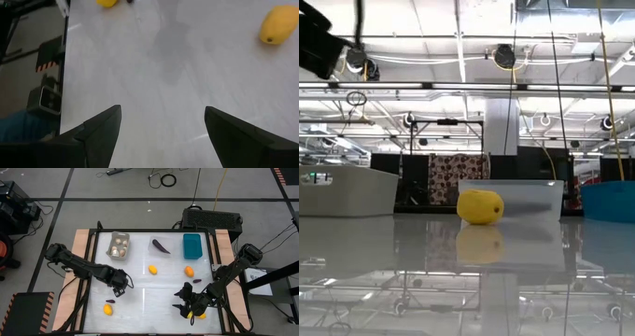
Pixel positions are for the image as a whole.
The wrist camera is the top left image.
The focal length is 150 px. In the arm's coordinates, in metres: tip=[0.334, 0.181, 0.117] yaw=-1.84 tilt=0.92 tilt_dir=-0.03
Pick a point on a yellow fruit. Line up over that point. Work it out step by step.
Yellow fruit: pixel (278, 25)
Going straight down, the gripper lands at: (183, 140)
Offset right in the image ≈ 0.158 m
Offset up in the image ≈ 0.153 m
Image right, in the arm's axes = (cos(yaw), sin(yaw)) = (cos(-1.84), sin(-1.84)) = (-0.266, -0.964)
Image up, in the arm's axes = (-sin(yaw), cos(yaw)) = (0.964, -0.266)
Move = offset right × image right + offset up × image up = 0.158 × (-0.266, -0.964) + 0.153 × (0.964, -0.266) = (0.105, -0.193) m
Target = tip + move = (0.334, 0.181) + (0.105, -0.193) = (0.439, -0.012) m
Length of the move = √(0.105² + (-0.193)²) = 0.220 m
Lined up to begin with (within 0.02 m)? 0.220 ≥ 0.02, so no
